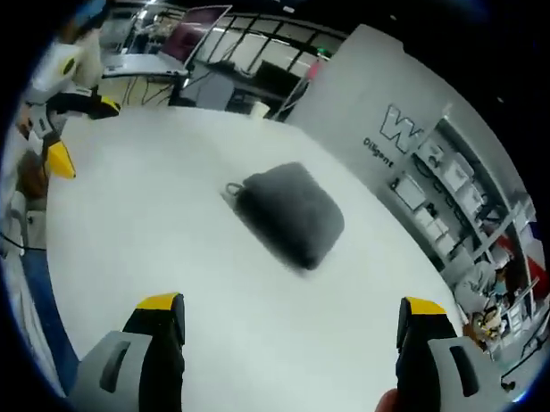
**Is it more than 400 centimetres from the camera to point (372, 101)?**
nope

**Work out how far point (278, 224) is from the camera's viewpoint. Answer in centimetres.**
Estimated at 29.3 centimetres.

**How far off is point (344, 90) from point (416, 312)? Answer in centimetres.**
That's roughly 283.0 centimetres.

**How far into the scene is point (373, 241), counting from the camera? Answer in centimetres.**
Somewhere near 53.2 centimetres.

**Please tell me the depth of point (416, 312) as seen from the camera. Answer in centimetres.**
6.9 centimetres or so.

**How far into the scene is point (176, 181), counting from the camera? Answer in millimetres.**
It's roughly 297 millimetres from the lens.

